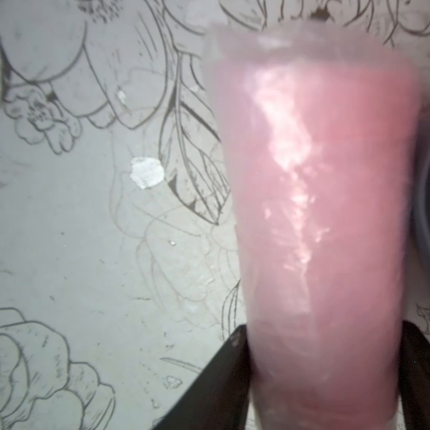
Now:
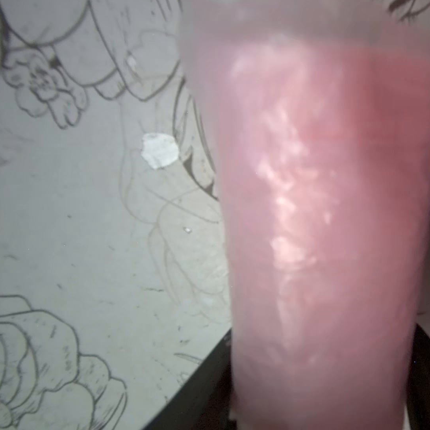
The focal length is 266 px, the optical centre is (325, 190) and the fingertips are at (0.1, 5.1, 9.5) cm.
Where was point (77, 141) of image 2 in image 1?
[71, 165]
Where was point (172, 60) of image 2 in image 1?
[158, 94]
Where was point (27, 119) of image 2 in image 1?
[25, 147]
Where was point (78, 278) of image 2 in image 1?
[69, 290]
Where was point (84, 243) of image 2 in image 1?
[76, 258]
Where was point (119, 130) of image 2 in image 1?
[110, 155]
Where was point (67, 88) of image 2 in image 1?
[62, 119]
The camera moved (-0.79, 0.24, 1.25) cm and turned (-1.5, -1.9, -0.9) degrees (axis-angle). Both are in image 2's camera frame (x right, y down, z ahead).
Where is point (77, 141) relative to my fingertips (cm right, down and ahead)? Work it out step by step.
Match in image 1: (71, 165)
Lens distortion: small, but non-square pixels can throw off triangulation
Depth by eye ~ 8.7 cm
Right of the camera = (x - centre x) * depth / focal length = (77 - 325) * 8.7 / 266 = -8.1 cm
Down from the camera = (y - centre y) * depth / focal length = (141 - 190) * 8.7 / 266 = -1.6 cm
From the fingertips = (right, down, depth) - fingertips = (-8.1, -1.6, 8.7) - (0.1, 5.1, 9.5) = (-8.2, -6.7, -0.8) cm
Between the fingers? no
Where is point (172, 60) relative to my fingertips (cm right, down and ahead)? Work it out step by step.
Match in image 1: (158, 94)
Lens distortion: small, but non-square pixels can throw off triangulation
Depth by eye ~ 8.3 cm
Right of the camera ~ -4.8 cm
Down from the camera ~ -3.8 cm
From the fingertips = (right, down, depth) - fingertips = (-4.8, -3.8, 8.3) - (0.1, 5.1, 9.5) = (-4.9, -8.9, -1.2) cm
Between the fingers? no
